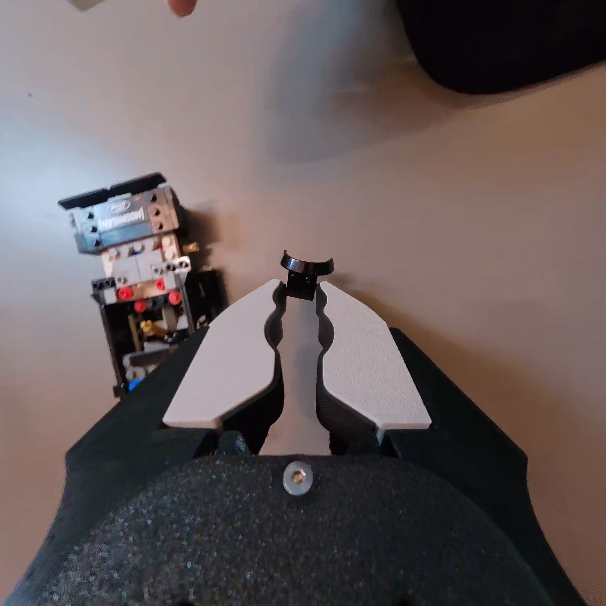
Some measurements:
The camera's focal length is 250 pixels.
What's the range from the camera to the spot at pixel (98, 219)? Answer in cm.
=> 14.8 cm.
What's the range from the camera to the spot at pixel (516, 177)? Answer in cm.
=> 14.8 cm.
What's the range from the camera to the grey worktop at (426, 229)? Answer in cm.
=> 15.6 cm.
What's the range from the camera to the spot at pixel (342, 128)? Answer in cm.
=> 15.7 cm.
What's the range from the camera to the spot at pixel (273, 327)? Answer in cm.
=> 9.8 cm.
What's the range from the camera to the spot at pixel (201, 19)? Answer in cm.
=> 16.2 cm.
